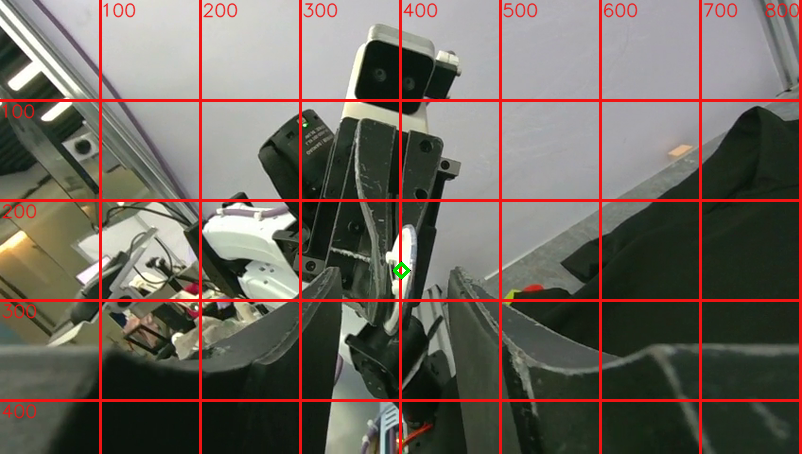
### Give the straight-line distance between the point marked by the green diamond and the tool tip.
My estimate: 1.7 cm.

